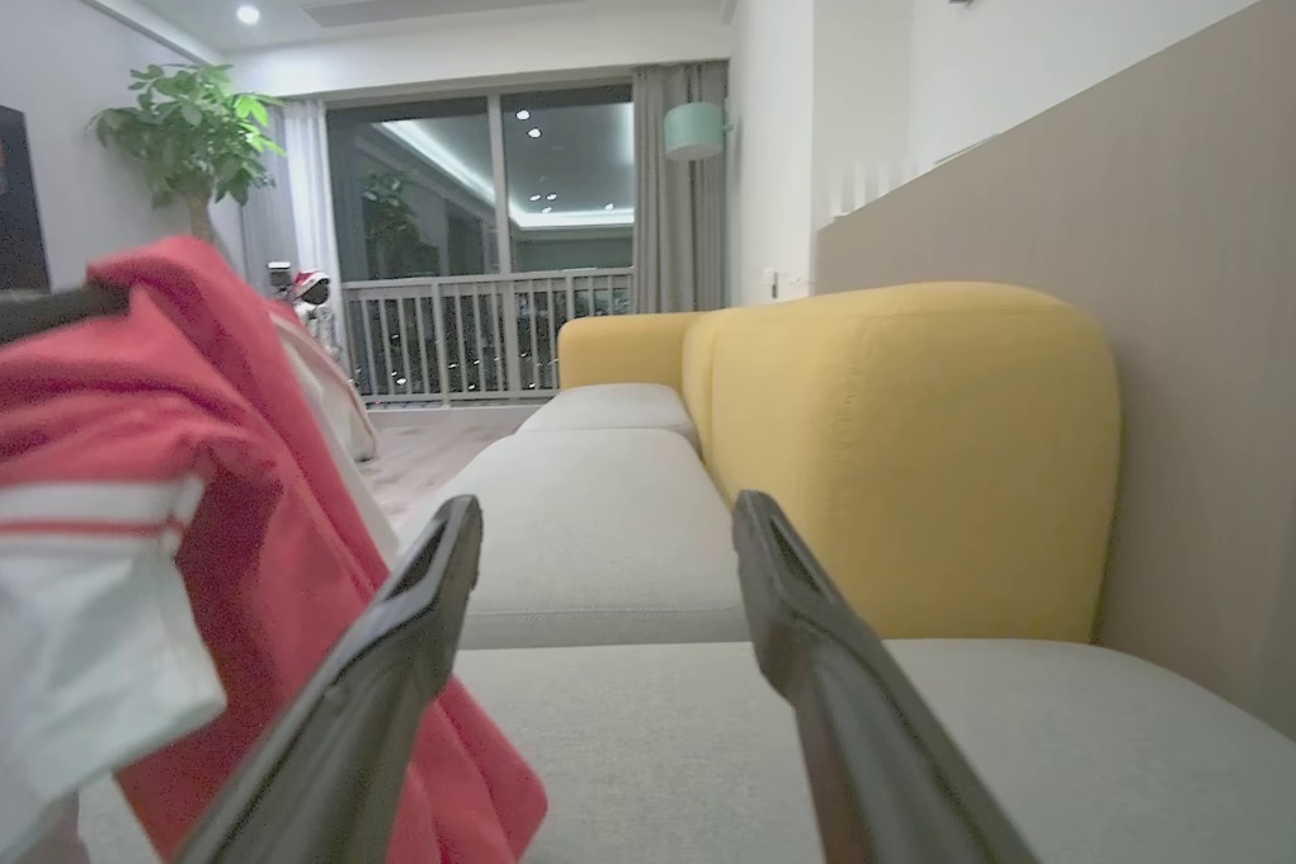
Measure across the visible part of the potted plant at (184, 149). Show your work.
Real size ≈ 68.1 cm
Edges: (152, 192), (233, 88)
Size in pixels = √((233 − 152)² + (192 − 88)²) = 132 px
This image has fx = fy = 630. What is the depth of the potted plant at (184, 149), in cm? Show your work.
Distance from the camera = focal length × real size / size in pixels = 630 × 68.1 / 132 = 325.0 cm
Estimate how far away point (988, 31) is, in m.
1.308
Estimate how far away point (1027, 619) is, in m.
0.645
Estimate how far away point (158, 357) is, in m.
0.176
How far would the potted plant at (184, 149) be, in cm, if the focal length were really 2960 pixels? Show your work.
Distance from the camera = focal length × real size / size in pixels = 2960 × 68.1 / 132 = 1527.1 cm
